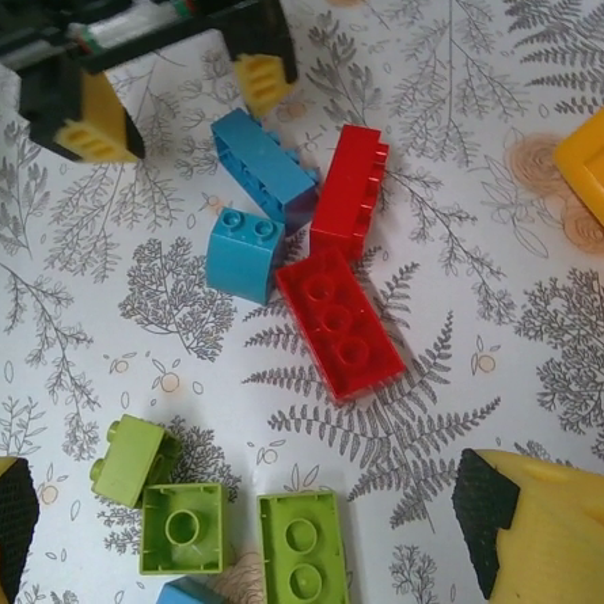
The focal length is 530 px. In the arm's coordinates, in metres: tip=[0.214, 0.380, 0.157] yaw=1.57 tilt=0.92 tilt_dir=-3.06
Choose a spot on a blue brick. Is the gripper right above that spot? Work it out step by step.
Blue brick: pixel (244, 244)
Spot straight below the gripper: (279, 519)
Error right in the picture ~ -0.009 m
Error up in the picture ~ 0.114 m
Picture right, in the arm's axes = (cos(yaw), sin(yaw)) = (cos(1.57), sin(1.57)) = (0.001, 1.000)
Picture up, in the arm's axes = (-sin(yaw), cos(yaw)) = (-1.000, 0.001)
Move = error right * picture right + error up * picture up = -0.009 * (0.001, 1.000) + 0.114 * (-1.000, 0.001) = (-0.114, -0.009) m
Target = tip + move = (0.214, 0.380) + (-0.114, -0.009) = (0.100, 0.371) m
Distance to move = sqrt((-0.114)**2 + (-0.009)**2) = 0.114 m
Lined up (within 0.02 m)? 0.114 >= 0.02, so no
